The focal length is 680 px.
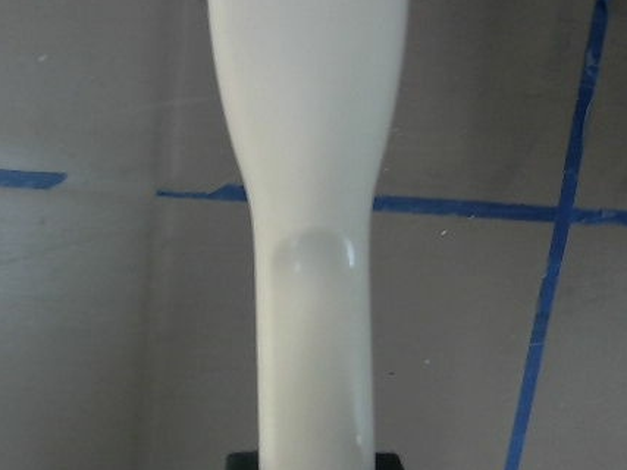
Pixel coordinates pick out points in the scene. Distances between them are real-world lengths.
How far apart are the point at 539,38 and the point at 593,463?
0.936ft

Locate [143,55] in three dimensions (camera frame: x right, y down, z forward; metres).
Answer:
(-0.095, -0.100, 0.377)

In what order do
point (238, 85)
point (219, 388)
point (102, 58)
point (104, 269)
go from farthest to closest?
point (219, 388) > point (104, 269) > point (102, 58) > point (238, 85)

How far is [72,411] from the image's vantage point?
413 mm

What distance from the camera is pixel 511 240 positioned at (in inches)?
17.07

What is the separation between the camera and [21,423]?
41.0cm

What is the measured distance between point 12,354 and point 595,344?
1.217 ft

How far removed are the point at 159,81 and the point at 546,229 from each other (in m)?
0.25

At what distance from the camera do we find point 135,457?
426mm

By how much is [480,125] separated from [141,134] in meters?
0.20

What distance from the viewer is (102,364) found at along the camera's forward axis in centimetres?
41.0

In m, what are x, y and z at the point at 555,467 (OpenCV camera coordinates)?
(0.165, 0.159, 0.475)

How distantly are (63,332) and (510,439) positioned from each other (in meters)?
0.30

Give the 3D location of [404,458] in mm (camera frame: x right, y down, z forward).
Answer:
(60, 149, 456)

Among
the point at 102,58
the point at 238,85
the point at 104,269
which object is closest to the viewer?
the point at 238,85

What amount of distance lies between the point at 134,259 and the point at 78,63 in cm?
11.5

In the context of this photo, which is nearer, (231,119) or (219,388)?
(231,119)

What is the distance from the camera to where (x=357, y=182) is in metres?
0.13

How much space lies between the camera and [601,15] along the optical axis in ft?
1.35

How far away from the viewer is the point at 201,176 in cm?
39.5

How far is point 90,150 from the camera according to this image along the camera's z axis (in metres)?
0.38

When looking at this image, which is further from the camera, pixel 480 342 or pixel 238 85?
pixel 480 342

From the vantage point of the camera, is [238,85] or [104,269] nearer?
[238,85]
